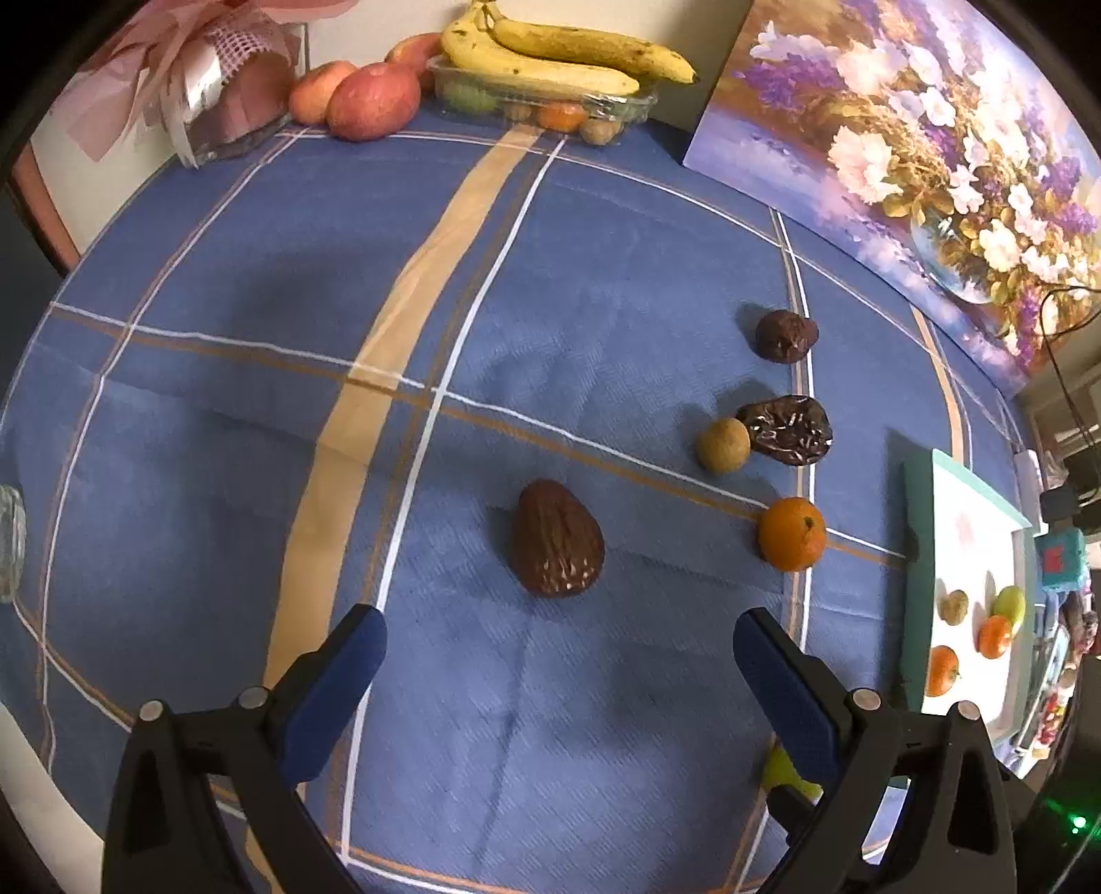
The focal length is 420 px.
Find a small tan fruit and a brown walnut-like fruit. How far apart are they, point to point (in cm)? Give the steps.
Small tan fruit: pixel (722, 445), depth ≈ 18.1 cm
Brown walnut-like fruit: pixel (556, 537), depth ≈ 14.7 cm
Offset in the image plane ≈ 8.3 cm
Depth offset = 18.1 - 14.7 = 3.4 cm
Distance = sqrt(offset in the image plane^2 + depth offset^2) = sqrt(8.3^2 + 3.4^2) = 9.0 cm
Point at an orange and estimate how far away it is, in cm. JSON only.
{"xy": [790, 535], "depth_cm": 16.9}
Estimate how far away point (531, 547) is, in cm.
14.6
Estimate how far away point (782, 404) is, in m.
0.191
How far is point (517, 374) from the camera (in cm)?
18.9
